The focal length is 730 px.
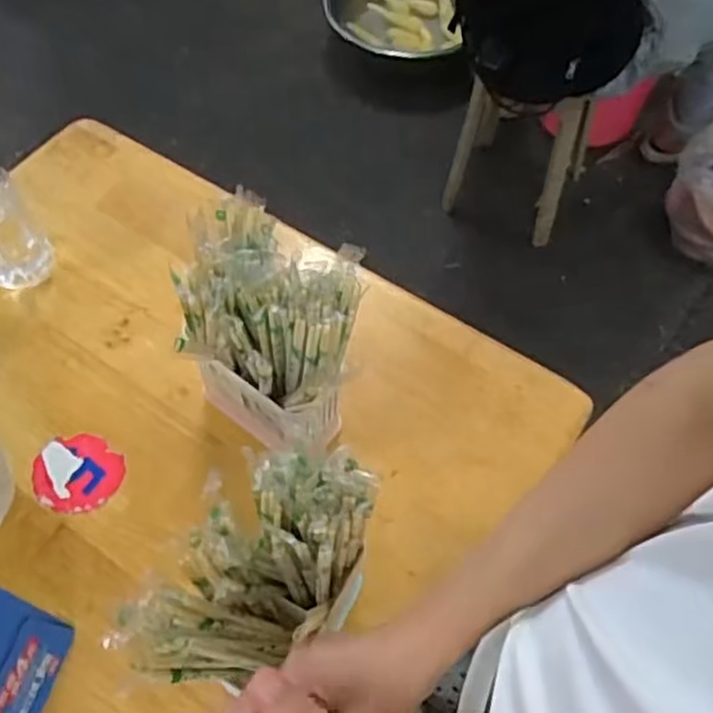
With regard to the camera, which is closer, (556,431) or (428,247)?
(556,431)

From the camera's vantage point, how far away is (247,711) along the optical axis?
356 millimetres

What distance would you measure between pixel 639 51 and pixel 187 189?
0.934 metres

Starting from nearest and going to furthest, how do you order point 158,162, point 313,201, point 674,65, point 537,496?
point 537,496 → point 158,162 → point 674,65 → point 313,201

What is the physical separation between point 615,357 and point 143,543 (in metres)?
1.148

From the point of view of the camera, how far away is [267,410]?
0.668m

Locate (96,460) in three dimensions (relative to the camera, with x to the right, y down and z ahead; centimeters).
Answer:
(-26.5, 10.6, 73.6)

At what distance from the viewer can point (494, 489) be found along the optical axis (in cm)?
72.2

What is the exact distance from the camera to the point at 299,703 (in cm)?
35.5

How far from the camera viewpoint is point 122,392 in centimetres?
77.4

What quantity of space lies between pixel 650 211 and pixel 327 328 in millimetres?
1518

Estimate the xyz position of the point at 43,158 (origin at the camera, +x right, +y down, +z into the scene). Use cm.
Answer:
(-40.5, -25.6, 93.7)

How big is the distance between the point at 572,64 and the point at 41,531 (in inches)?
46.22

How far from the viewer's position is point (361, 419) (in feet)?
2.508

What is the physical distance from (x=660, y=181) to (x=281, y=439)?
1501mm

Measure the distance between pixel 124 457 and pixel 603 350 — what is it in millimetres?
1119

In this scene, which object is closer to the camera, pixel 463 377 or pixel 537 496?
pixel 537 496

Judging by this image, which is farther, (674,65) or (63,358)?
(674,65)

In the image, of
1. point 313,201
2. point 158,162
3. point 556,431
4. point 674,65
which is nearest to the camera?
point 556,431

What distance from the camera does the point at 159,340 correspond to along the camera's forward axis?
81.1 cm

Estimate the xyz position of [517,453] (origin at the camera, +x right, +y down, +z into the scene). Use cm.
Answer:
(16.3, 9.8, 74.3)

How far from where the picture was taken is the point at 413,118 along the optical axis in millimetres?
1810

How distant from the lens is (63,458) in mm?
733
